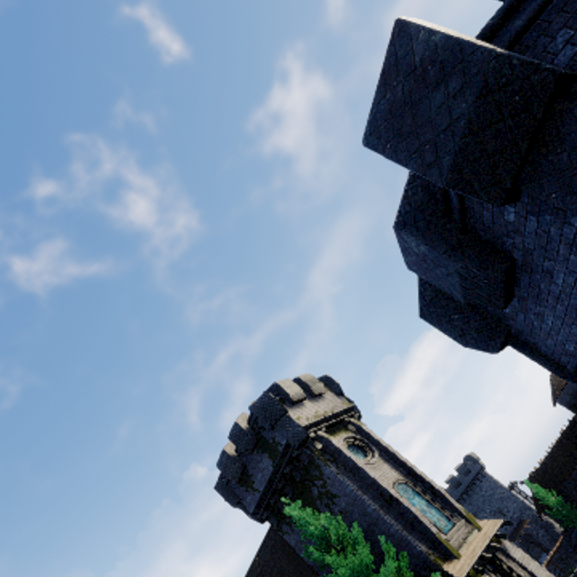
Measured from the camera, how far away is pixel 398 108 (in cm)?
555

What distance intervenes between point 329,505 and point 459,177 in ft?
85.6

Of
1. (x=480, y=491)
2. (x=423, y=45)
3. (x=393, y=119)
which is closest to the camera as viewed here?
(x=423, y=45)

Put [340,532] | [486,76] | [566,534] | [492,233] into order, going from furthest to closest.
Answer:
[566,534]
[340,532]
[492,233]
[486,76]

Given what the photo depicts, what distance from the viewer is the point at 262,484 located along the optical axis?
1183 inches

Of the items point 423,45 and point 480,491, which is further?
point 480,491

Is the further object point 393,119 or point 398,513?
point 398,513

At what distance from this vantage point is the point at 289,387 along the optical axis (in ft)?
104

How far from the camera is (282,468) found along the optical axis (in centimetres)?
2912

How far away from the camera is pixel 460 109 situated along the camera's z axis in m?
5.05

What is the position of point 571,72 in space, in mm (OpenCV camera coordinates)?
(2759, -2084, 4764)

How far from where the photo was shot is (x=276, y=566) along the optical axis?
32372mm

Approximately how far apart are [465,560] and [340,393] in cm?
1298

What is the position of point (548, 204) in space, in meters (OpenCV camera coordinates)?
(2.81, -0.90, 5.23)

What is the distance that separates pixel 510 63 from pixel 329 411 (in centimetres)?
2880

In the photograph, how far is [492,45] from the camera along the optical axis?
204 inches

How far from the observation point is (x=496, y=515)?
7263 centimetres

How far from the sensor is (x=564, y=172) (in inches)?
189

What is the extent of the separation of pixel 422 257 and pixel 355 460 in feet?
74.7

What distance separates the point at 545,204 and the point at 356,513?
25028 millimetres

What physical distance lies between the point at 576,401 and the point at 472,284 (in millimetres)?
59828

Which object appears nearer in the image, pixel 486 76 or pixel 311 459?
pixel 486 76

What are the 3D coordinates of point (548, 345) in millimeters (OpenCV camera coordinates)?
(4555, 990, 8368)
